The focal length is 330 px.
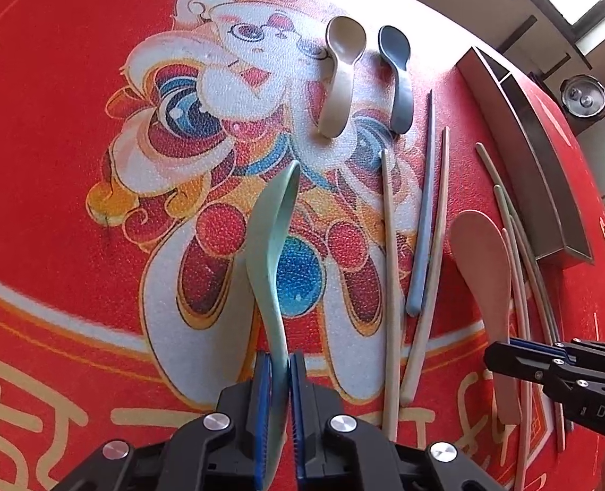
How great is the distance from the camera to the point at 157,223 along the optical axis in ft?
0.45

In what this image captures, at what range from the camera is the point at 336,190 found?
0.18 m

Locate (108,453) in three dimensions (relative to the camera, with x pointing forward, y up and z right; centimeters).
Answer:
(5.5, -4.8, -4.5)

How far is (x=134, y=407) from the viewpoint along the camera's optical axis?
4.14 inches

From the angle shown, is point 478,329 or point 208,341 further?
point 478,329

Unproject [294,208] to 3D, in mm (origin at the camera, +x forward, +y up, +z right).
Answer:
(166, 19, -4)

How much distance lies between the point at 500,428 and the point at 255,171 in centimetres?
22.8

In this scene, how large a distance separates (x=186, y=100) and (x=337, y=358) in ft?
0.53

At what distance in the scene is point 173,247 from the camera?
13.6 centimetres

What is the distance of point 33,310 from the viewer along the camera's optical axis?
0.10m

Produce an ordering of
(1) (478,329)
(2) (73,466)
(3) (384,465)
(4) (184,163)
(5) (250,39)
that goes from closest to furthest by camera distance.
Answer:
1. (3) (384,465)
2. (2) (73,466)
3. (4) (184,163)
4. (1) (478,329)
5. (5) (250,39)

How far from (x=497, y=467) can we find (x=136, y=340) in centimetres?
23.7

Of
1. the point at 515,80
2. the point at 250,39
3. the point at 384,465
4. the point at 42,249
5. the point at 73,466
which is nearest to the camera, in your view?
the point at 384,465

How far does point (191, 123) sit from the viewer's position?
0.538 feet

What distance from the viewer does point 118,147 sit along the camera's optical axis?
143 millimetres

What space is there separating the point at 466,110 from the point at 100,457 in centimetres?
38.0

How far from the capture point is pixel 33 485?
0.07 m

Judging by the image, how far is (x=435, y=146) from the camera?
239mm

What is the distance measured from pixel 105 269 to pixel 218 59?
6.17 inches

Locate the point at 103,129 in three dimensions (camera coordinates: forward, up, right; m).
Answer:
(0.144, 0.065, -0.104)

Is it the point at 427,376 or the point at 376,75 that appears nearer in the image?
the point at 427,376

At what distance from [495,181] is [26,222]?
0.34 m
